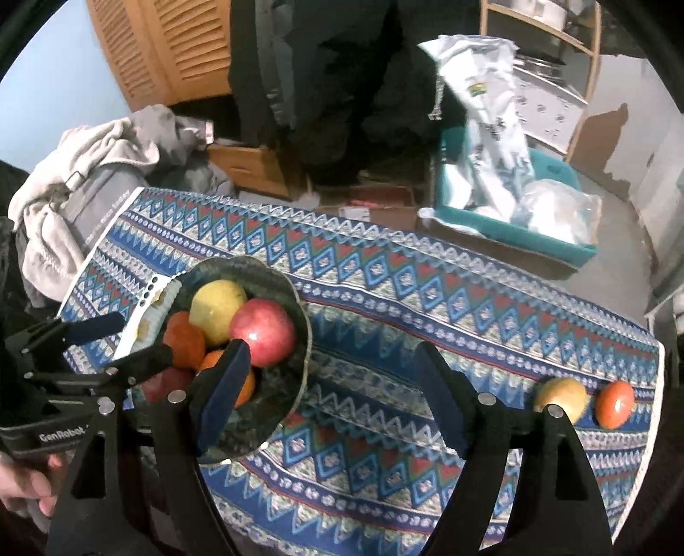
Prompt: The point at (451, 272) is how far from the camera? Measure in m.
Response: 0.290 m

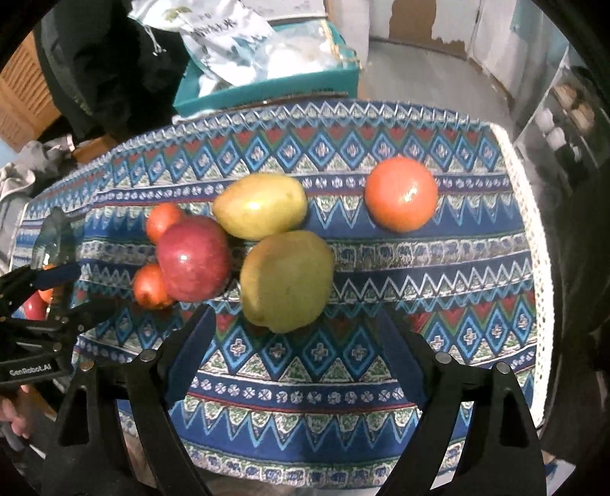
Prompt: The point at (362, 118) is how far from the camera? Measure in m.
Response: 0.237 m

